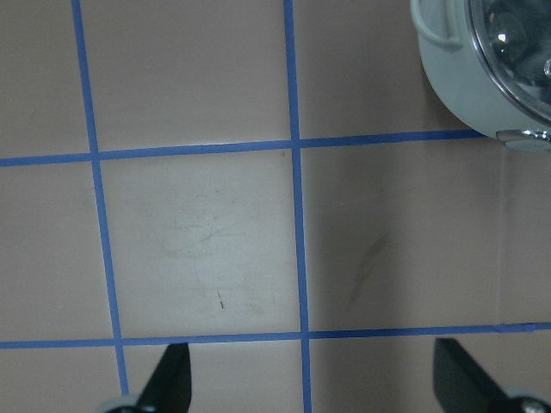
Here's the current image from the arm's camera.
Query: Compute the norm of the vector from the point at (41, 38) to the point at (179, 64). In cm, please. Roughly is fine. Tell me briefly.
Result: Close to 16 centimetres.
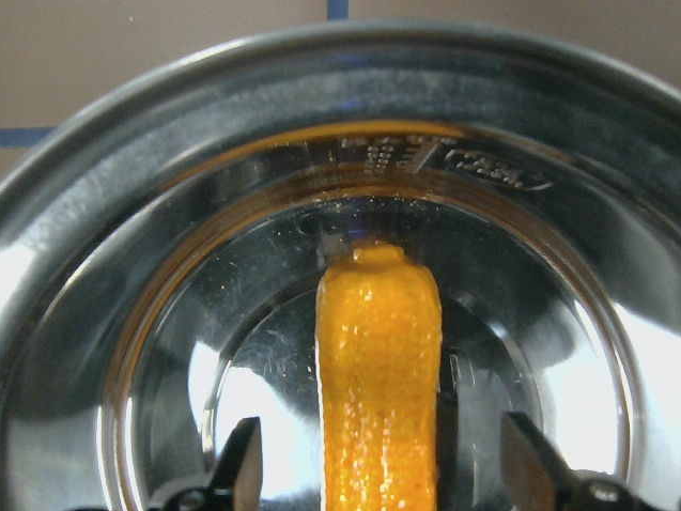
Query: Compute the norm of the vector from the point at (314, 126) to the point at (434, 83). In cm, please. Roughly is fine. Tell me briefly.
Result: Close to 3 centimetres.
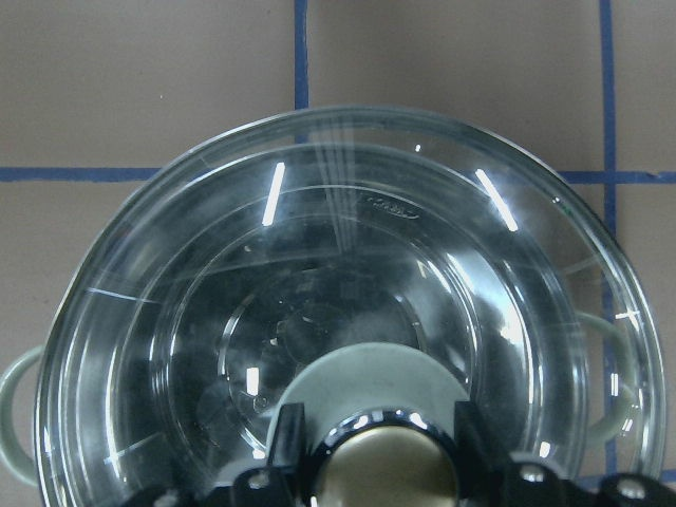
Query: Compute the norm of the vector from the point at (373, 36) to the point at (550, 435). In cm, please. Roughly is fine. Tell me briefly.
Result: Close to 29 centimetres.
